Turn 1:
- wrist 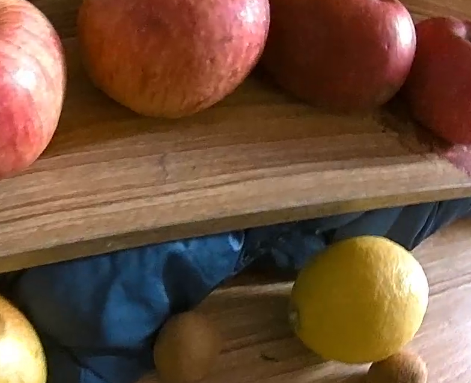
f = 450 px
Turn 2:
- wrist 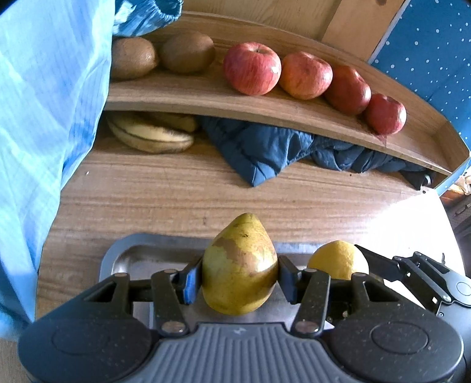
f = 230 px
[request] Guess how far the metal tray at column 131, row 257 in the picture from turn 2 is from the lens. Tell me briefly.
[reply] About 163 mm.
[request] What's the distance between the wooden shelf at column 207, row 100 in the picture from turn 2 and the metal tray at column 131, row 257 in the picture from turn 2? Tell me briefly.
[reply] Close to 160 mm.
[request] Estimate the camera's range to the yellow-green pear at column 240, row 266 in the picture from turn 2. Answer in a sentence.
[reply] The yellow-green pear at column 240, row 266 in the picture from turn 2 sits about 117 mm away.
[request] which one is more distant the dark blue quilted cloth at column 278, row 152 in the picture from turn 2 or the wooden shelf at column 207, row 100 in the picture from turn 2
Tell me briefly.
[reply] Farther: the dark blue quilted cloth
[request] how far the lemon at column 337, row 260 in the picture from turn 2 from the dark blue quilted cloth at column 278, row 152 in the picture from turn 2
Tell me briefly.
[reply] 139 mm
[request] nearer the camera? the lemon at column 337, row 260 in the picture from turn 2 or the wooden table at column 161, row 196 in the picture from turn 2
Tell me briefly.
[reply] the lemon
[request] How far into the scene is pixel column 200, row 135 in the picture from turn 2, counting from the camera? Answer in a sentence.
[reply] The camera is 271 mm from pixel column 200, row 135 in the picture from turn 2.
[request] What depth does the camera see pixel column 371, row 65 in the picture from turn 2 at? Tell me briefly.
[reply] Maybe 277 mm.
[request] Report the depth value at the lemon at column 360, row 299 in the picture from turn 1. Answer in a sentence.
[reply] It's 165 mm away.
